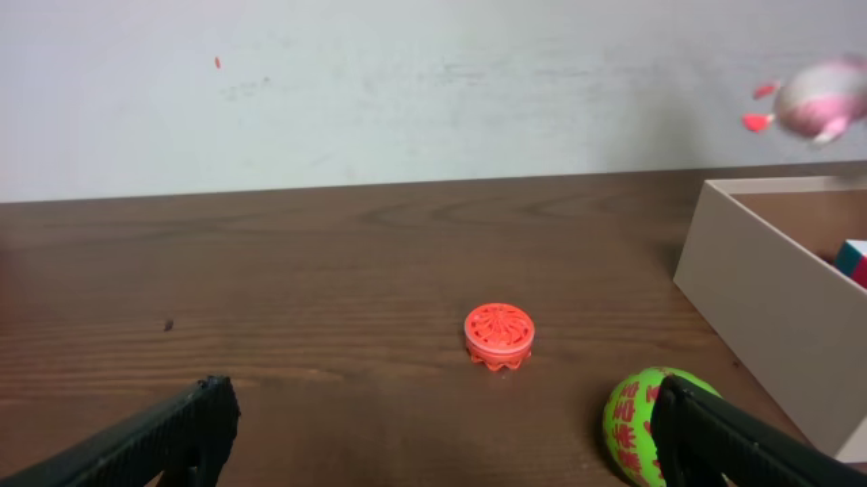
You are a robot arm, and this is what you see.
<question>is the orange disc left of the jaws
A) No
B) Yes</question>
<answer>A</answer>
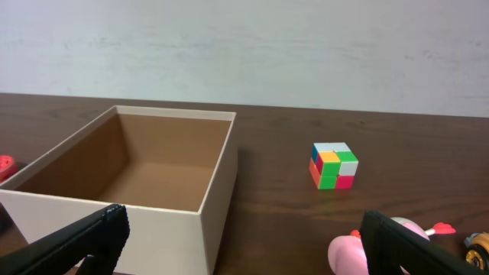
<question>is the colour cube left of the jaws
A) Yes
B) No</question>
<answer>B</answer>
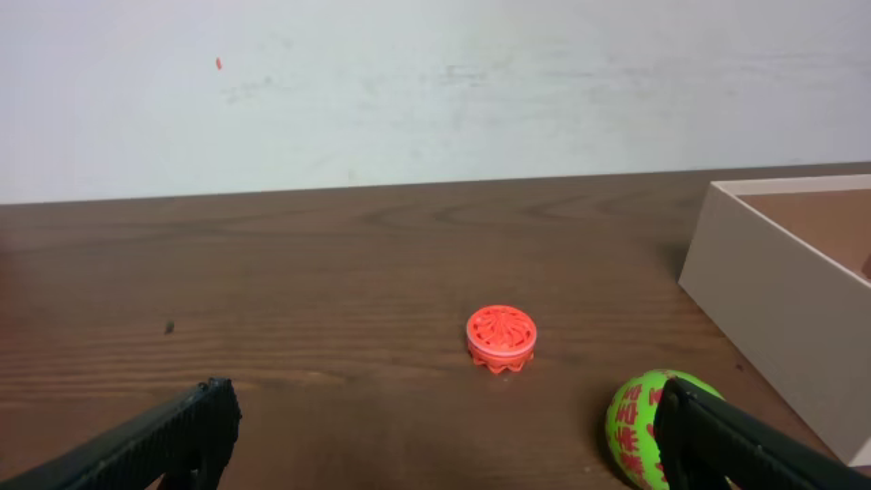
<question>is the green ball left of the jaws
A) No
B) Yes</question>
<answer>A</answer>
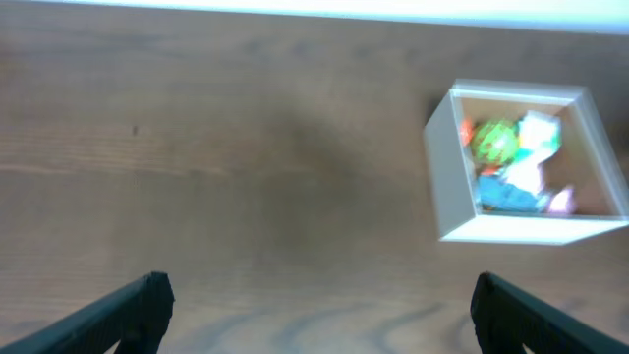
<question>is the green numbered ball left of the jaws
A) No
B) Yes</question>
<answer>A</answer>
